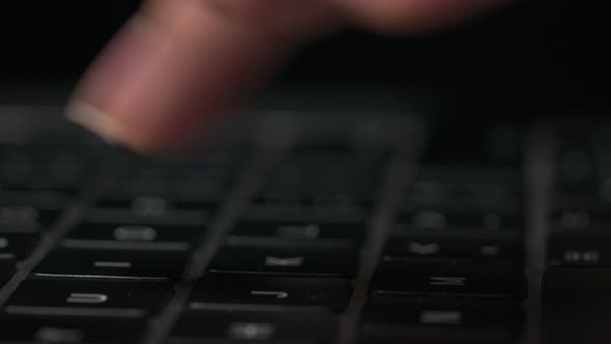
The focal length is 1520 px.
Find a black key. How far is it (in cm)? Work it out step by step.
Position in the image: (88, 298)
Endpoints: (9, 298), (169, 296)
Size in pixels = sqrt((169 - 9)^2 + (298 - 296)^2) = 160 px
Physical size: about 1.5 cm
Depth = focal length * physical size / size in pixels = 1520 * 1.5 / 160 = 14.2 cm
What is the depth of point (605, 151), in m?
0.187
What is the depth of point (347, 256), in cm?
15.8
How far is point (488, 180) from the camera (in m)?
0.181
